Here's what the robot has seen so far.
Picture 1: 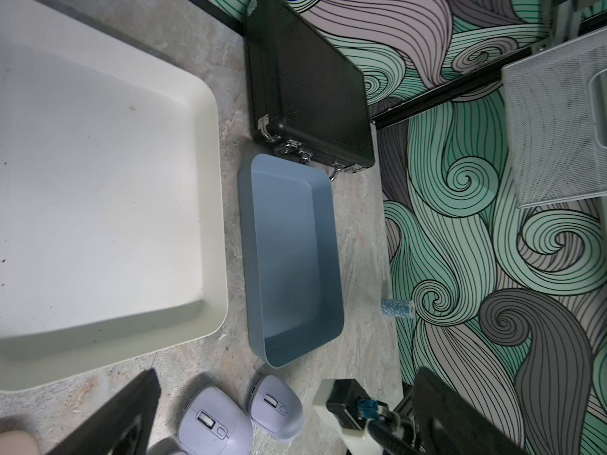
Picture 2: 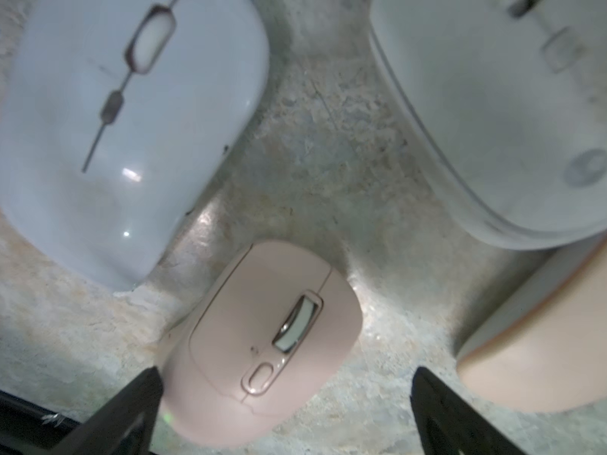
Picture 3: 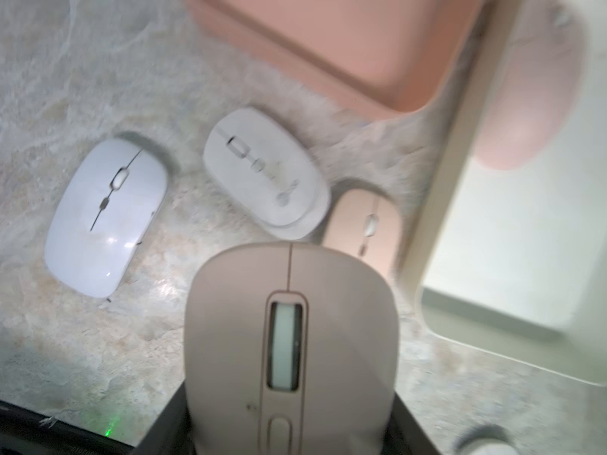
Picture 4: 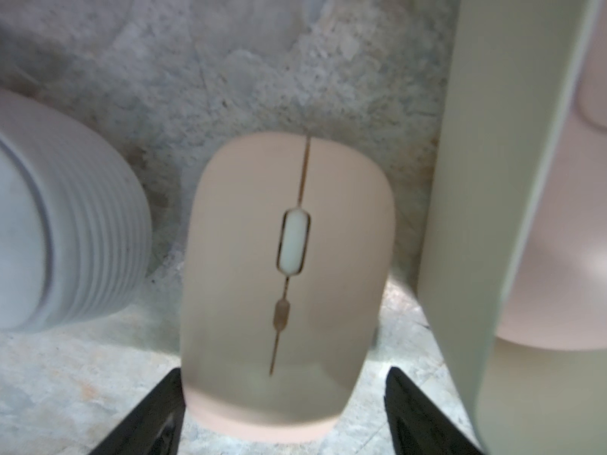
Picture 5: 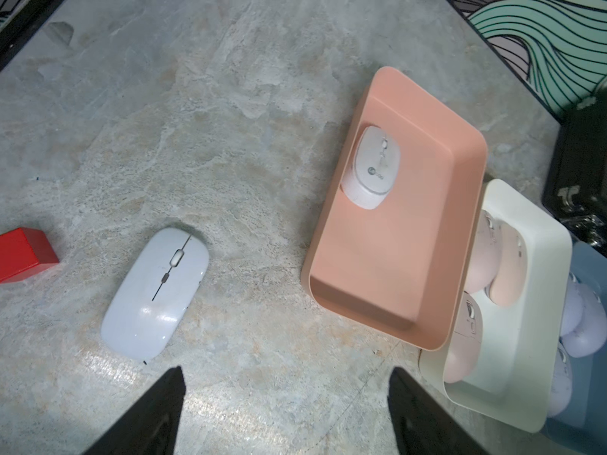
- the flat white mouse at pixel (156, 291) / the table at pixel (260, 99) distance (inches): 8.5
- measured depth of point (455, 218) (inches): 13.8
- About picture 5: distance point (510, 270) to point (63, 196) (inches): 20.7
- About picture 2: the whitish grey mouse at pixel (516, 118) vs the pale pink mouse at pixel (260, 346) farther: pale pink mouse
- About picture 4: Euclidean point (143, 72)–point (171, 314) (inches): 3.1
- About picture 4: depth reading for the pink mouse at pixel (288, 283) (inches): 2.7
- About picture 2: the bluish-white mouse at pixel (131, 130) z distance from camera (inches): 2.6
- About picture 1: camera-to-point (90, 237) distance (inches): 8.6
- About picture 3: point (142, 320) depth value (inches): 7.9
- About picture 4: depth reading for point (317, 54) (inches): 2.8
